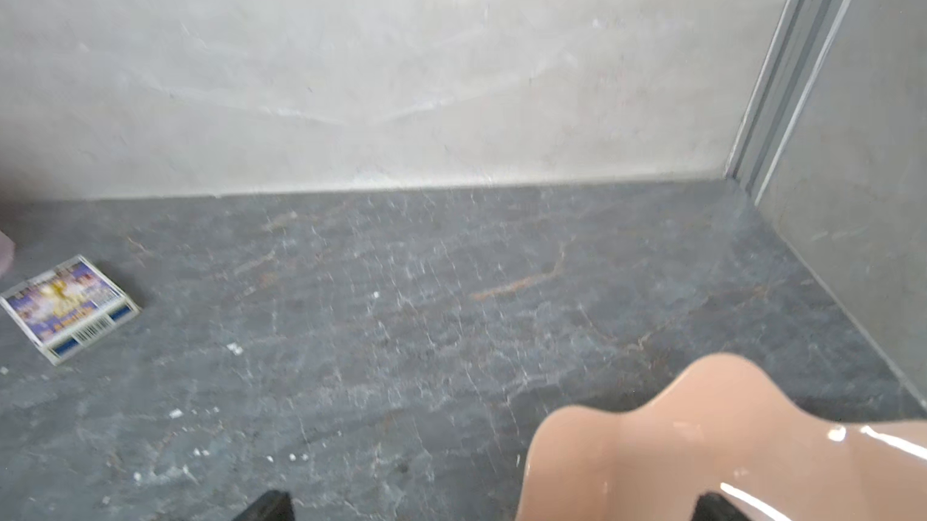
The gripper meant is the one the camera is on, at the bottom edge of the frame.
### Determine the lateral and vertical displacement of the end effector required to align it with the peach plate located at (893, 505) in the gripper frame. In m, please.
Right: 0.182 m, down: 0.081 m.

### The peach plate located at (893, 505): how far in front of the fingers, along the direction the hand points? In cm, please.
5.7 cm.

